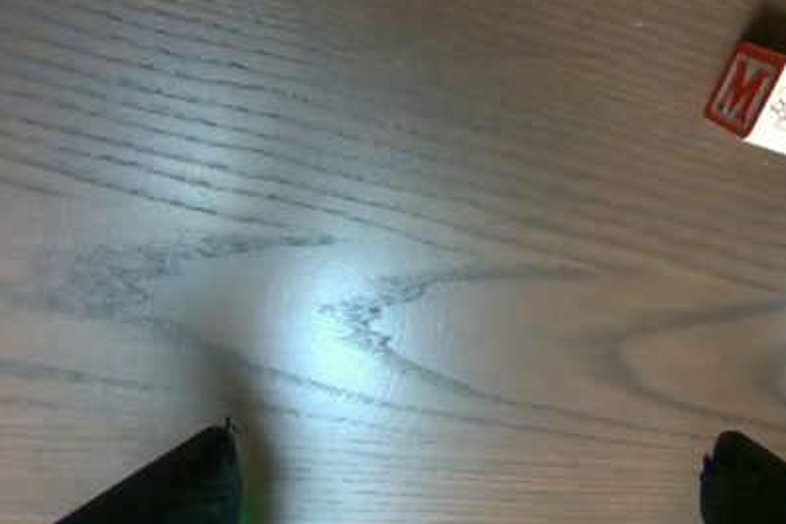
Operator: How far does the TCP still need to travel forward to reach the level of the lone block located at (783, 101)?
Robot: 0.142 meters
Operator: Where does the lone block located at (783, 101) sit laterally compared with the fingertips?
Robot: right by 0.104 meters
